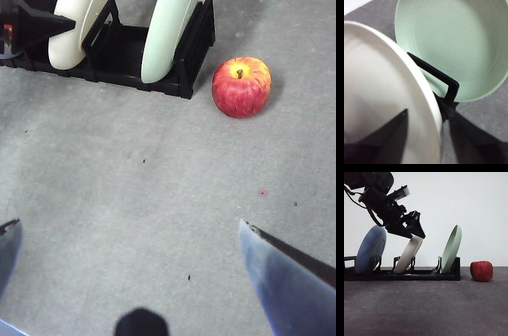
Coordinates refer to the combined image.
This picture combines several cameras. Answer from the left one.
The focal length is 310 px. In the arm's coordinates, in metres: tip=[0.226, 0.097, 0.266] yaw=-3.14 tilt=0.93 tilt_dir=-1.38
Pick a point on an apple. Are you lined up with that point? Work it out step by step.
Apple: at (242, 87)
Where the gripper would land, going straight down: (190, 305)
Gap right in the picture ≈ 0.086 m
Gap up in the picture ≈ 0.230 m
Picture right, in the arm's axes = (cos(yaw), sin(yaw)) = (cos(-3.14), sin(-3.14)) = (-1.000, -0.002)
Picture up, in the arm's axes = (-sin(yaw), cos(yaw)) = (0.002, -1.000)
Move = gap right × picture right + gap up × picture up = 0.086 × (-1.000, -0.002) + 0.230 × (0.002, -1.000) = (-0.086, -0.230) m
Target = tip + move = (0.226, 0.097) + (-0.086, -0.230) = (0.140, -0.133) m
Length of the move = √((-0.086)² + (-0.230)²) = 0.246 m
Lined up (within 0.02 m)? 0.246 ≥ 0.02, so no
